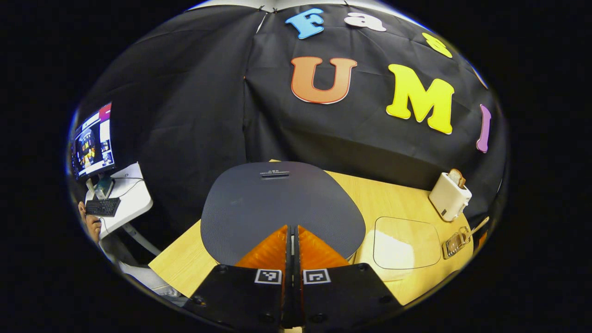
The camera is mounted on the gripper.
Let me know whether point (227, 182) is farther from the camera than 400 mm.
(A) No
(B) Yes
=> A
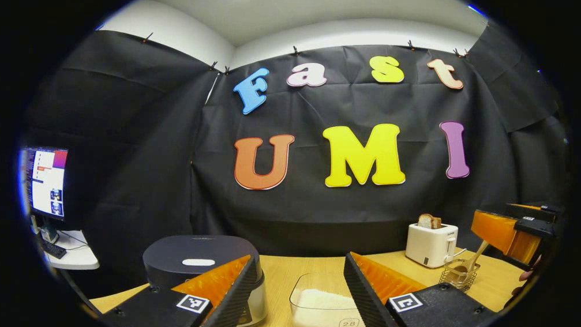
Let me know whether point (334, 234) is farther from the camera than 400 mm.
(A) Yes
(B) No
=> A
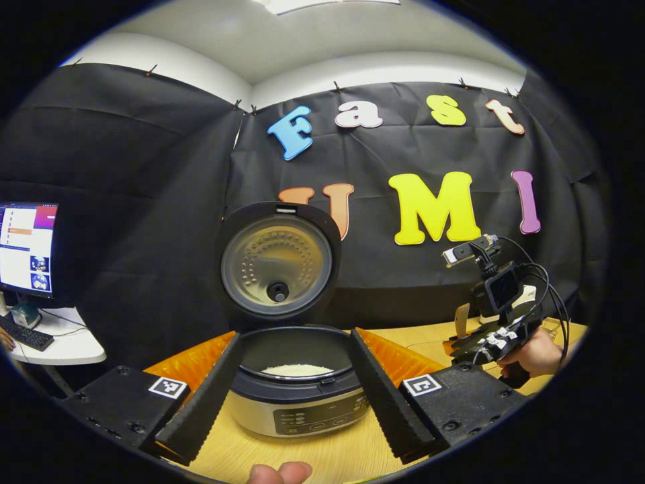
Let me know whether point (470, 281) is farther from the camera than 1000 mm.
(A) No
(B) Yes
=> A
